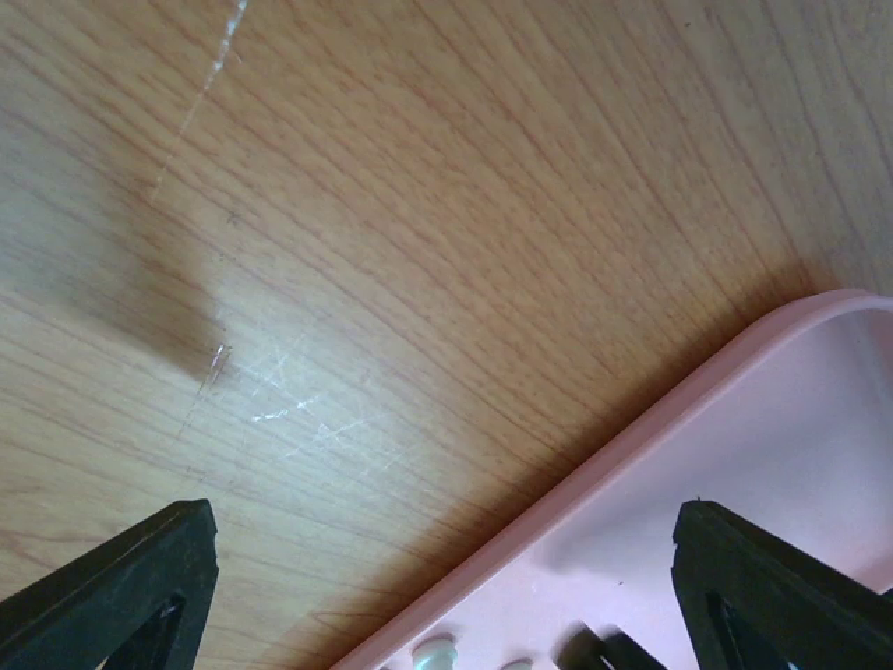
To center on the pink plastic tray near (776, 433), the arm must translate right.
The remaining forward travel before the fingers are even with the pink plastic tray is eight centimetres.
